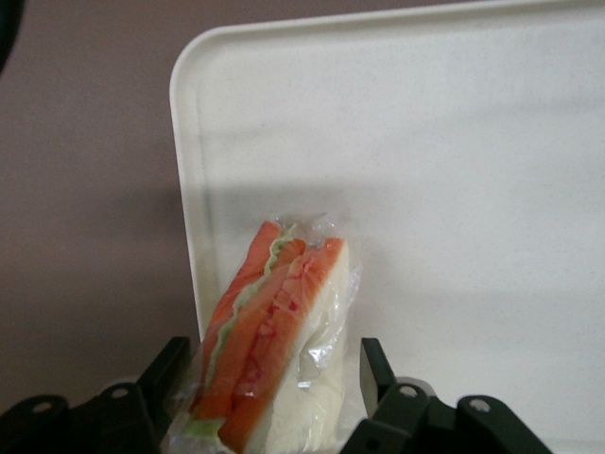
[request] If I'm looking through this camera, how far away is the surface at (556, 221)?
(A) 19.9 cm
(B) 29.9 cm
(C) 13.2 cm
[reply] (A) 19.9 cm
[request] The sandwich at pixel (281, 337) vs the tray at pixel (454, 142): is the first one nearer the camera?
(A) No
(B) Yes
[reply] (B) Yes
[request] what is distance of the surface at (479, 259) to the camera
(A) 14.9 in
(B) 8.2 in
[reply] (B) 8.2 in
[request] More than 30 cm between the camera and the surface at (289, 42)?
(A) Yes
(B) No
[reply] (B) No
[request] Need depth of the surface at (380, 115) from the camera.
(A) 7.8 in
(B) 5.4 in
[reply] (A) 7.8 in
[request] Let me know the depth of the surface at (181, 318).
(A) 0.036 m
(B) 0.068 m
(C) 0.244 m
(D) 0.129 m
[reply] (C) 0.244 m
